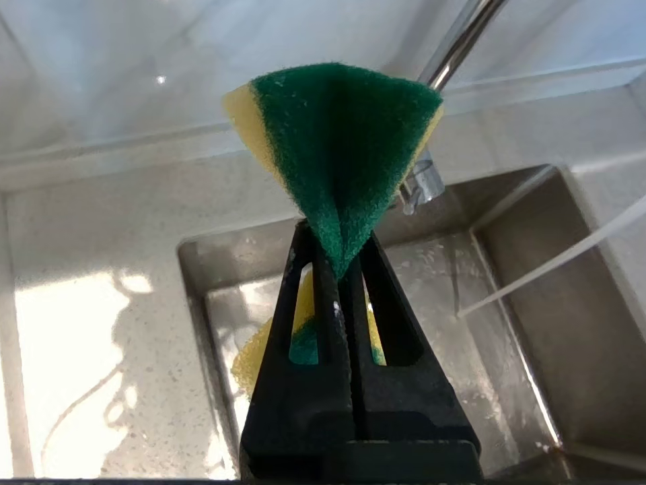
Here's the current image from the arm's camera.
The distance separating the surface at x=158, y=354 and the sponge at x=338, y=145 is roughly 14.9 inches.
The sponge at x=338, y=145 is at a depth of 3.6 inches.
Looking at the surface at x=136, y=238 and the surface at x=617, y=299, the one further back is the surface at x=617, y=299.
